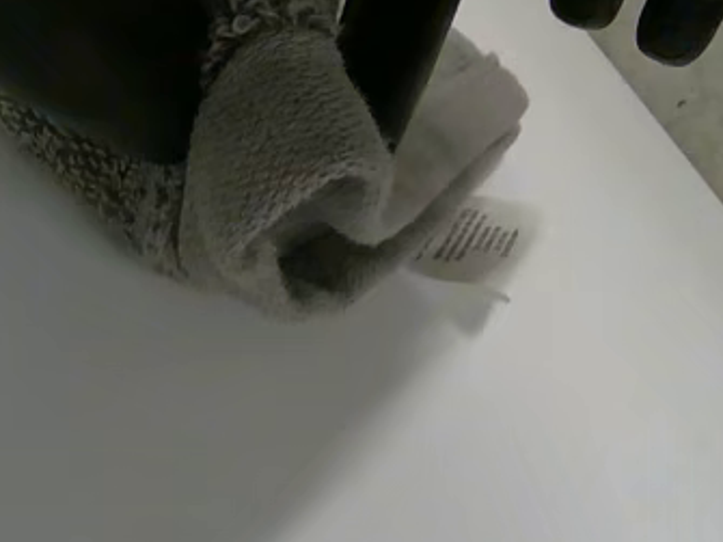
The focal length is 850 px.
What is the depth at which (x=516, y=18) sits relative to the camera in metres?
0.467

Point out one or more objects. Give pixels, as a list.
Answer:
- small white label (473, 242)
- towel (283, 171)

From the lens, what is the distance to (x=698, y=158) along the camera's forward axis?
534 mm

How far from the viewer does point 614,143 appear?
1.453 feet

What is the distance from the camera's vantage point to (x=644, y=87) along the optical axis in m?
0.541

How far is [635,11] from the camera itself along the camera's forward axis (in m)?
0.534

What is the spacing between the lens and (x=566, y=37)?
50.6 cm

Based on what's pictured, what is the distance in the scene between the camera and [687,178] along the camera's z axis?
505mm
